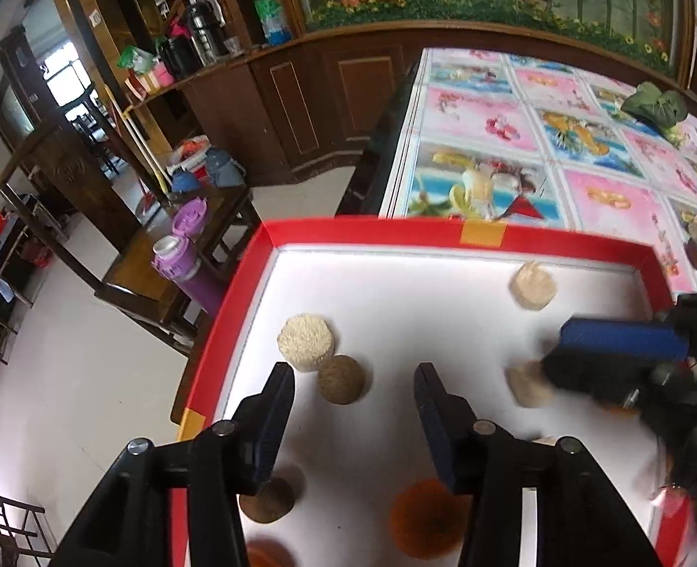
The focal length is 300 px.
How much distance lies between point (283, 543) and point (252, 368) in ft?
0.327

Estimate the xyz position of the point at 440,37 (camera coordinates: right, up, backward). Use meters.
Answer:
(0.353, 0.967, -0.865)

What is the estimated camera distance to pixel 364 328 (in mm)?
165

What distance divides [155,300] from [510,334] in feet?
2.341

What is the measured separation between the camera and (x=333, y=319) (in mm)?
172

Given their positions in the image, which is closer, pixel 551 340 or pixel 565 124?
pixel 551 340

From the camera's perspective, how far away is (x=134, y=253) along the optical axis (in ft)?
2.419

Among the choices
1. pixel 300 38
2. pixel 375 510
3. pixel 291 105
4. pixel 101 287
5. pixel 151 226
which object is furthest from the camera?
pixel 291 105

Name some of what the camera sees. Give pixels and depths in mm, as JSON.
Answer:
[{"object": "purple flask", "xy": [184, 267], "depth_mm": 387}, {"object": "flowered cloth", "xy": [545, 148], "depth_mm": 248}, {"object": "dark wooden side table", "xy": [137, 279], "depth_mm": 670}]

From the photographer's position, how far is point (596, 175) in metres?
0.216

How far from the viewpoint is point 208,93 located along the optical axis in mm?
1126

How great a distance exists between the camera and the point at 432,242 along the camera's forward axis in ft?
0.573

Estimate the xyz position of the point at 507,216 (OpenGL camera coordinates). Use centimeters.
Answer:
(11.9, 5.1, -20.4)

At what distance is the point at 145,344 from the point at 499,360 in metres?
1.464

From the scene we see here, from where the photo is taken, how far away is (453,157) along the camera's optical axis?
24.6 centimetres

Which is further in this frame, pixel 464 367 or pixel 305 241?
pixel 305 241

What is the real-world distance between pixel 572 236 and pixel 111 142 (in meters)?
1.105

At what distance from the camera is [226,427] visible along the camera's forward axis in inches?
2.98
